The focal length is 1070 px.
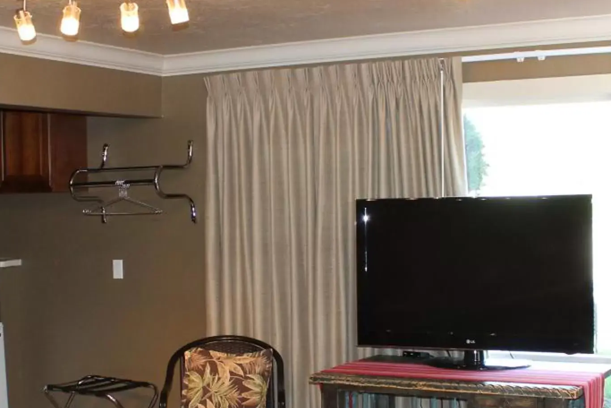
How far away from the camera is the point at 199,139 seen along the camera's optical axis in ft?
19.8

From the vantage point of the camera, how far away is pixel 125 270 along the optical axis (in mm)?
6283

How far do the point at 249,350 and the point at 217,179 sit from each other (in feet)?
3.29

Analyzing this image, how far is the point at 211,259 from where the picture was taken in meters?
5.86

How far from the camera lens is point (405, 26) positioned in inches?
204

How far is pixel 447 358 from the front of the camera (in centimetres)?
514

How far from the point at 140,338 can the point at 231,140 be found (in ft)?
4.35

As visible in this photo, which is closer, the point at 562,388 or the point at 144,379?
the point at 562,388

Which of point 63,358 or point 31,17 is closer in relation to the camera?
point 31,17

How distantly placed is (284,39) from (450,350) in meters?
1.79

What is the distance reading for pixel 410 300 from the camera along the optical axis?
5.14 meters

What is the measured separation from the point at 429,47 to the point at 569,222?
1.17m

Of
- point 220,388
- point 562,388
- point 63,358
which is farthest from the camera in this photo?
point 63,358

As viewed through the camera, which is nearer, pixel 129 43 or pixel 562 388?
pixel 562 388

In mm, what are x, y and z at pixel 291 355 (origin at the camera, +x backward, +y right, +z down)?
(-5660, -74, 808)

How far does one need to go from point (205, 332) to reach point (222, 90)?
1359 mm

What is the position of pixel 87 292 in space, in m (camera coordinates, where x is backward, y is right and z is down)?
(-6.42, -1.33, 0.54)

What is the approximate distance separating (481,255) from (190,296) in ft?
6.02

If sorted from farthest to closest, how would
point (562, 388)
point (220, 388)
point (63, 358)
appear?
point (63, 358) > point (220, 388) > point (562, 388)

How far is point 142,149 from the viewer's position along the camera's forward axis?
622 centimetres

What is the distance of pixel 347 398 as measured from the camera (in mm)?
4971

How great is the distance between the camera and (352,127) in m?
5.57

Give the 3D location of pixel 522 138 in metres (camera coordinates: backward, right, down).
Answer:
(-5.40, 1.08, -0.33)
